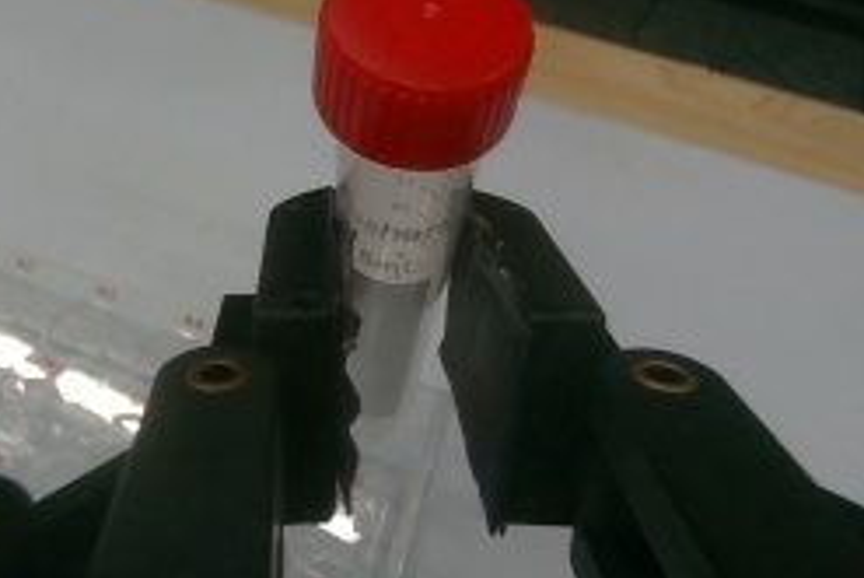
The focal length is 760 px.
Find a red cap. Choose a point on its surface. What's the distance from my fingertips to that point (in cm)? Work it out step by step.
Where the fingertips would meet: pixel (381, 261), depth: about 11.2 cm
Red cap: pixel (428, 19), depth: about 5.9 cm
Ahead = object depth - fingertip depth = 5.9 - 11.2 = -5.3 cm
Right of the fingertips: about 0.0 cm
Down from the fingertips: about -2.2 cm
Total distance = sqrt(ahead^2 + right^2 + down^2) = sqrt((-5.3)^2 + 0.0^2 + (-2.2)^2) = 5.7 cm
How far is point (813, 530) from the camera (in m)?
0.051
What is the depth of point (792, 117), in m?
0.396
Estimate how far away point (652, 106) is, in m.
0.398
